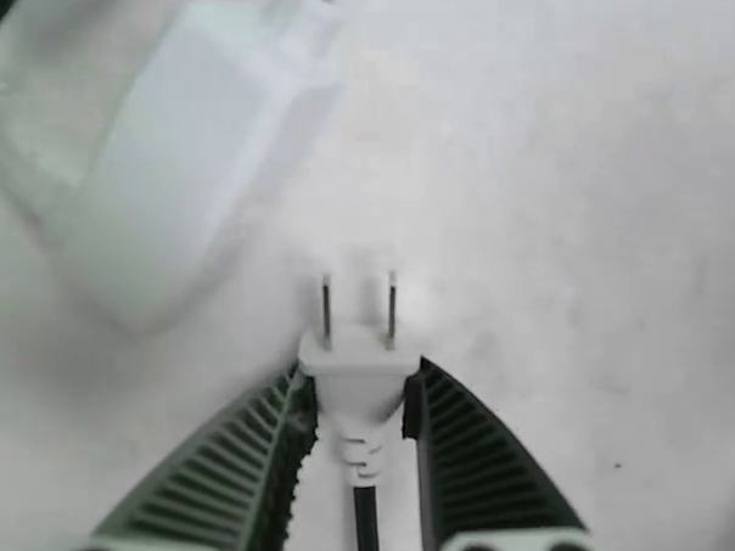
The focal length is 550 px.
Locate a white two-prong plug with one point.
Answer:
(352, 359)

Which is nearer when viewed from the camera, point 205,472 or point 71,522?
point 205,472

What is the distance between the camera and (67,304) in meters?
0.114

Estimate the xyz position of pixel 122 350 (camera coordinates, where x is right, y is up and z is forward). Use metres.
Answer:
(-0.053, -0.016, 0.120)

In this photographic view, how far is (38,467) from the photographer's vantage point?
12.7 cm

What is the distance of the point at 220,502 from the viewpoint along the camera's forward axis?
0.085 m

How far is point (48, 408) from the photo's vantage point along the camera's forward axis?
125 millimetres

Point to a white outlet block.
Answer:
(179, 164)

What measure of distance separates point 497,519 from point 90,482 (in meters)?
0.097

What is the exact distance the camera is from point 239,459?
3.63 inches

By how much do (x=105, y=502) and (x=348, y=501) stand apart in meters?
0.059

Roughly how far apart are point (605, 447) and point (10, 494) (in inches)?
5.62

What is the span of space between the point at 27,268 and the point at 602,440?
135 mm

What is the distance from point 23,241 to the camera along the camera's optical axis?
109mm

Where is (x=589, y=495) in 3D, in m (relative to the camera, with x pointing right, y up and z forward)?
(0.055, -0.055, 0.141)

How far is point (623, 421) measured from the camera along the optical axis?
13.3 cm

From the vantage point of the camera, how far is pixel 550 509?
3.34 inches
